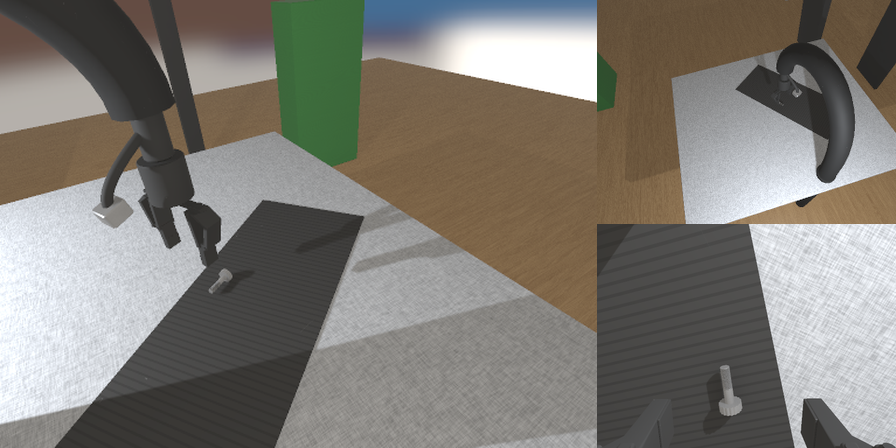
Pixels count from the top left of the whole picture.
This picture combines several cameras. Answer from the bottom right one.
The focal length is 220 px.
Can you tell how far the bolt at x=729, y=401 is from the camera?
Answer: 22.1 cm
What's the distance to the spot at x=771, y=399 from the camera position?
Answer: 24.0 cm
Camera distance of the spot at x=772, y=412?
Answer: 24.4 cm
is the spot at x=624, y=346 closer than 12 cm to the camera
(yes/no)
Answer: no
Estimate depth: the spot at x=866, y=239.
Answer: 20.4 cm
